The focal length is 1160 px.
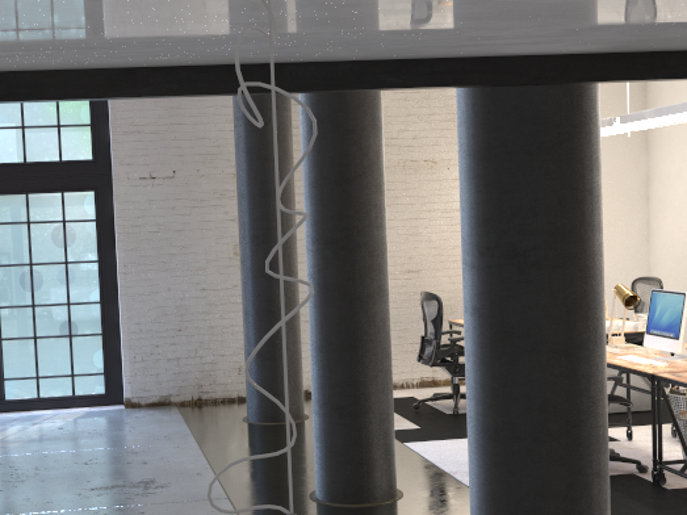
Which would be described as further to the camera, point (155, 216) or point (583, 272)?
point (155, 216)

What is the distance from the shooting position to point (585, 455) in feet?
14.4

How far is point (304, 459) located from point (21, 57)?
6.28 metres

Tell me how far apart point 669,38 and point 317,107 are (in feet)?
13.7

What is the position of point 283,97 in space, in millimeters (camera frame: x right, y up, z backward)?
(-541, 1414, -10382)

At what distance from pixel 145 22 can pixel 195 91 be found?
74cm

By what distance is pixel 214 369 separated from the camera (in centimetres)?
1169

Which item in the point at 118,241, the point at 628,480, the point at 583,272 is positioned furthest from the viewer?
the point at 118,241

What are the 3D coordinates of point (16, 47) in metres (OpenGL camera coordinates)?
(-0.79, 0.51, -2.77)

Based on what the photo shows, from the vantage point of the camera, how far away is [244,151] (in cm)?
1037

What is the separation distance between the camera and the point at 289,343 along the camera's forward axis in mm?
10437

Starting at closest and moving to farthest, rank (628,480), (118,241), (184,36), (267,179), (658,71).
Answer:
(184,36) < (658,71) < (628,480) < (267,179) < (118,241)

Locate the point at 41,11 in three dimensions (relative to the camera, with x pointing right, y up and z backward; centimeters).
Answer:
(-61, 50, -232)

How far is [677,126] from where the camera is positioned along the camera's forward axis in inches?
475

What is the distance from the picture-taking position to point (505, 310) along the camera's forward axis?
4.37 metres

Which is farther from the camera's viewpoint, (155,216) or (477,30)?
(155,216)

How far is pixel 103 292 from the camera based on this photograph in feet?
38.3

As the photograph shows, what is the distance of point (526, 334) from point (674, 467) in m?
4.38

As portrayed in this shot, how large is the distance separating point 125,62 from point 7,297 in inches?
350

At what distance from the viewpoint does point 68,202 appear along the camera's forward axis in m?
11.6

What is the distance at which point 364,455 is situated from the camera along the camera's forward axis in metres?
7.39

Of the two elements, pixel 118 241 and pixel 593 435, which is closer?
pixel 593 435

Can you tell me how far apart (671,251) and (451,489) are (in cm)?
544
